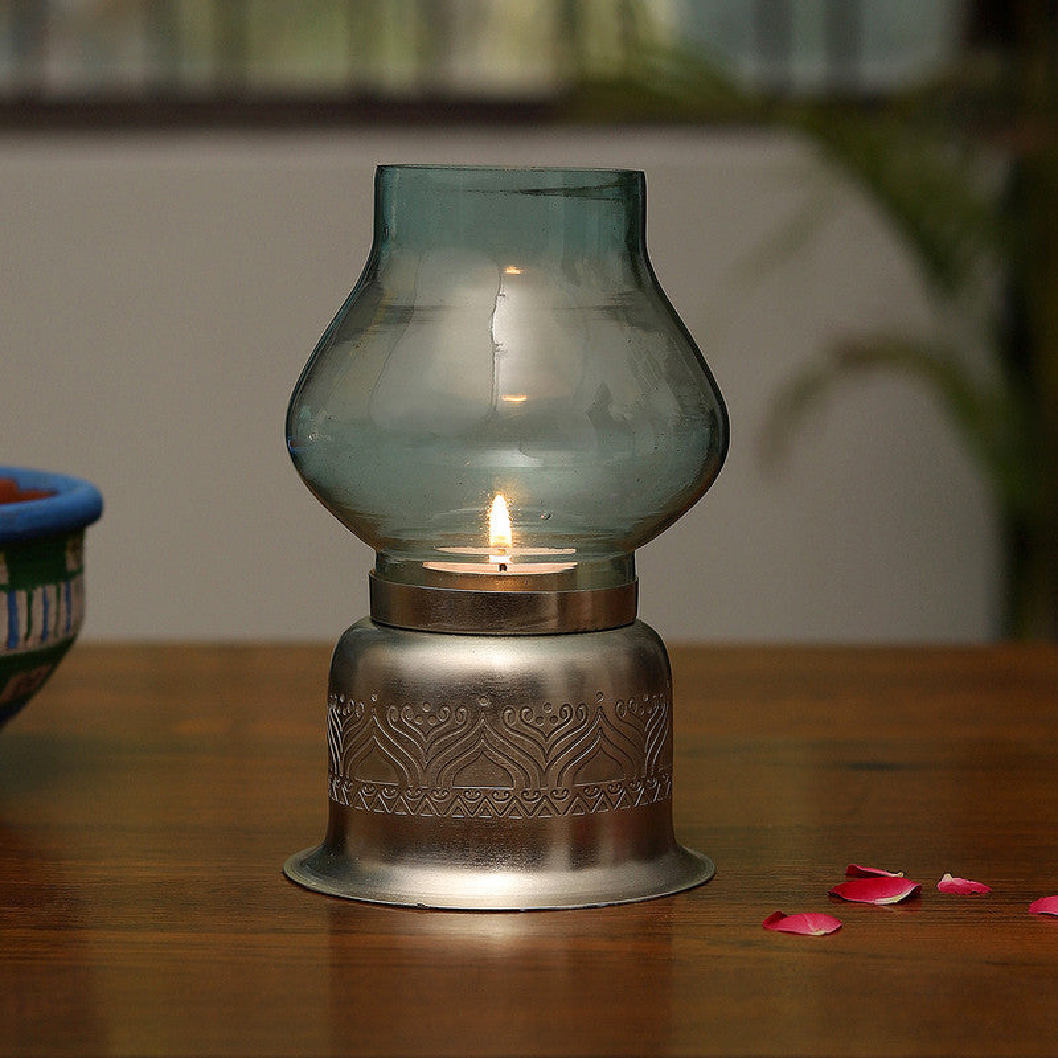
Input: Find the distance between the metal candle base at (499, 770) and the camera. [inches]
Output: 26 inches.
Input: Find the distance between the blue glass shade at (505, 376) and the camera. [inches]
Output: 27 inches.
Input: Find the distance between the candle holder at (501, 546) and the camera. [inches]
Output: 27 inches.
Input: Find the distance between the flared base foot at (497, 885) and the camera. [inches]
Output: 26 inches.
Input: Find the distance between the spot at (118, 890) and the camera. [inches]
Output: 27 inches.
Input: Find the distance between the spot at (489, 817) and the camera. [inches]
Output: 26 inches.
